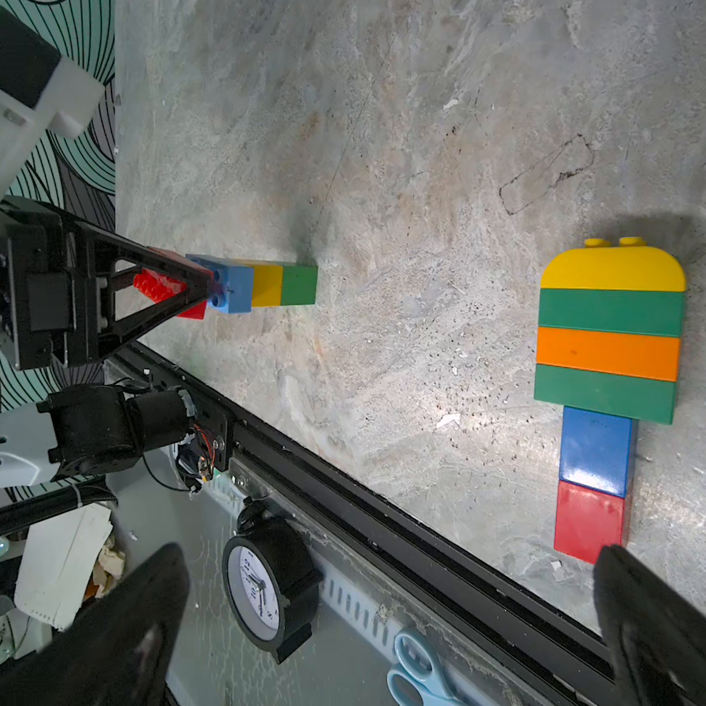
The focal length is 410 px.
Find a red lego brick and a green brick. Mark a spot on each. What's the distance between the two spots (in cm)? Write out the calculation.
Red lego brick: pixel (591, 512), depth ≈ 21.4 cm
Green brick: pixel (639, 398), depth ≈ 19.6 cm
Offset across the image ≈ 6.0 cm
Depth offset = 21.4 - 19.6 = 1.8 cm
Straight-line distance = sqrt(offset across the image^2 + depth offset^2) = sqrt(6.0^2 + 1.8^2) = 6.3 cm
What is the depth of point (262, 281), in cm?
32.3
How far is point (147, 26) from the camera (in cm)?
52.3
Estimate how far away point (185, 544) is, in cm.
57.4
